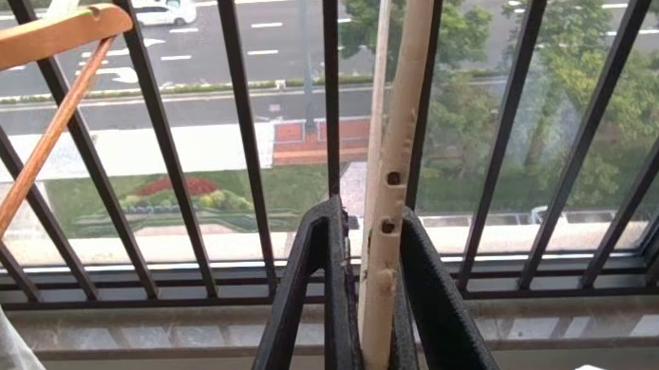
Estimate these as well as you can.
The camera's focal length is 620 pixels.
Out of the spot at 223,136 and the spot at 476,27, the one further from the camera is the spot at 223,136.
Checking the spot at 580,124 against the spot at 515,346, the farther from the camera turns out to be the spot at 515,346.
Depth-wise, of the spot at 215,204 and the spot at 452,45, the nearer is the spot at 452,45.
The distance between the lens and the spot at 282,187 is 110 cm.
